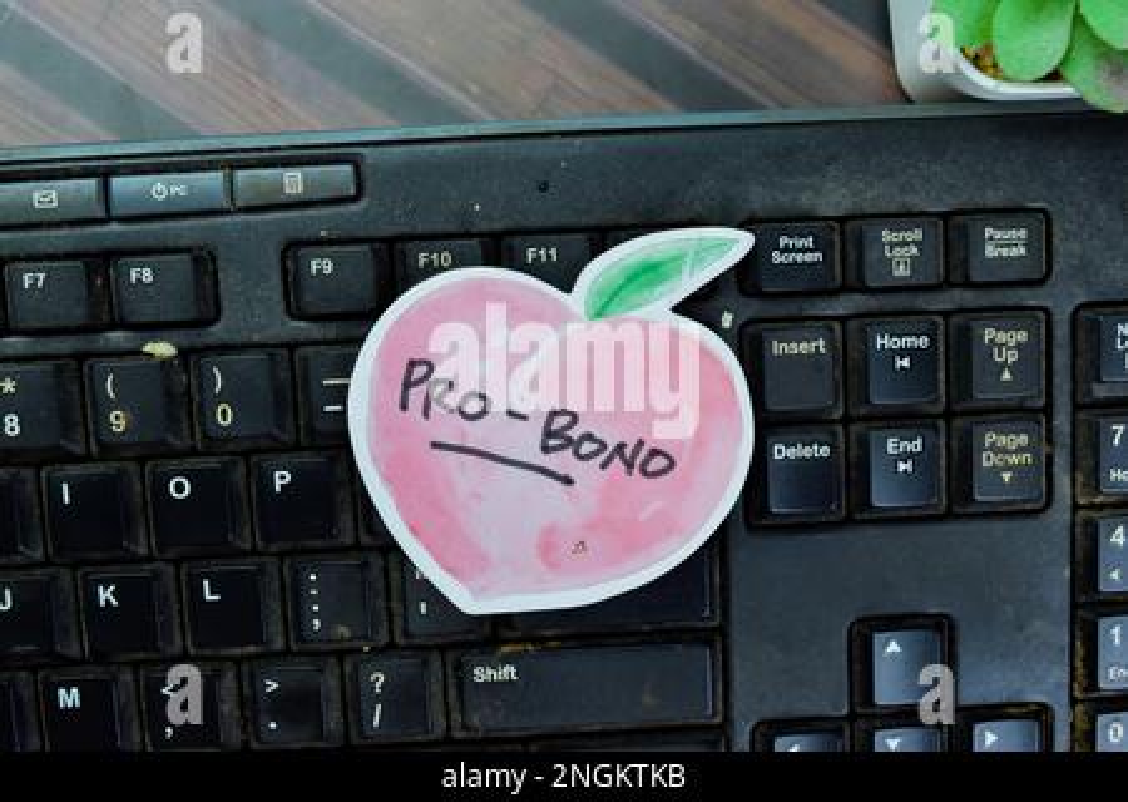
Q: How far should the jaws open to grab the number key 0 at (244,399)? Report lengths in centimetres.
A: 1.7 cm
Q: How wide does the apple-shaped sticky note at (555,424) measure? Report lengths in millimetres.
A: 70 mm
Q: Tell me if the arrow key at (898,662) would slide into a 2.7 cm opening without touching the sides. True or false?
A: true
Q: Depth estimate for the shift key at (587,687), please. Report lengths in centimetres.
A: 35.3 cm
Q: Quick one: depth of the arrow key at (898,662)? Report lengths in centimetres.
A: 35.1 cm
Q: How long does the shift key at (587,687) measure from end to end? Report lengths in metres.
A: 0.048 m
